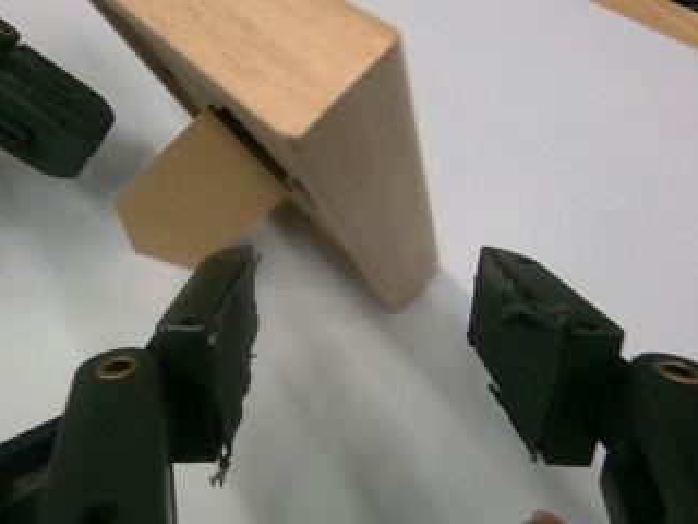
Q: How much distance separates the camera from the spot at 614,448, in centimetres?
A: 7.3 centimetres
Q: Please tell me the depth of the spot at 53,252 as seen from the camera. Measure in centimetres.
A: 19.2 centimetres
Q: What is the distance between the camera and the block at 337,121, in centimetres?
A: 8.4 centimetres
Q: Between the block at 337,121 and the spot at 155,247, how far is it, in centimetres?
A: 12.9 centimetres
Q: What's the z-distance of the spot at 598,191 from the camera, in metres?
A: 0.232 metres
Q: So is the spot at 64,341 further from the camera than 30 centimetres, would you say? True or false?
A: False
